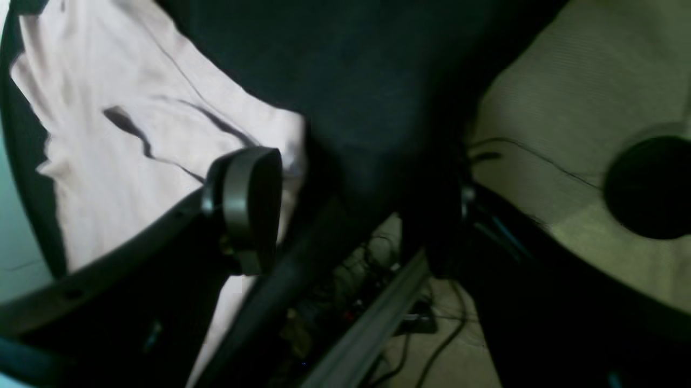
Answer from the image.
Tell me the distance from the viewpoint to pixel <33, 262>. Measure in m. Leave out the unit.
0.666
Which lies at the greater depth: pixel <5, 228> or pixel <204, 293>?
pixel <5, 228>
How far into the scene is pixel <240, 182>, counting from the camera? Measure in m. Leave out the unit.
0.079
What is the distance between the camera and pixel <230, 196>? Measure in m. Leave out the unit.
0.078
